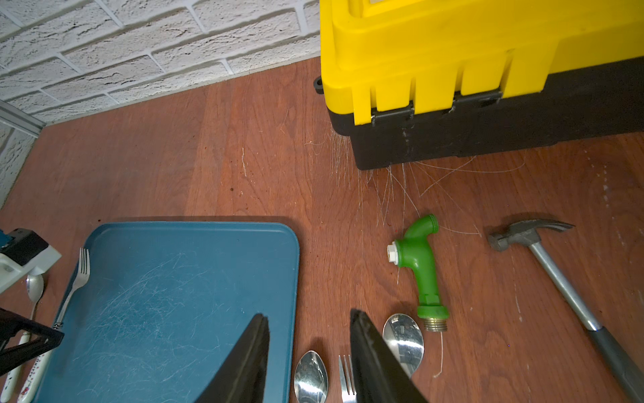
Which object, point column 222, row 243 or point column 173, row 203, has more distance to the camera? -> point column 173, row 203
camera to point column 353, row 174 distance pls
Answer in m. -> 0.297
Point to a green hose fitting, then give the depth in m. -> column 418, row 265, 0.220 meters
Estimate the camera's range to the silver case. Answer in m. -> no silver case visible
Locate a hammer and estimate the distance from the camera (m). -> column 533, row 241, 0.210 meters
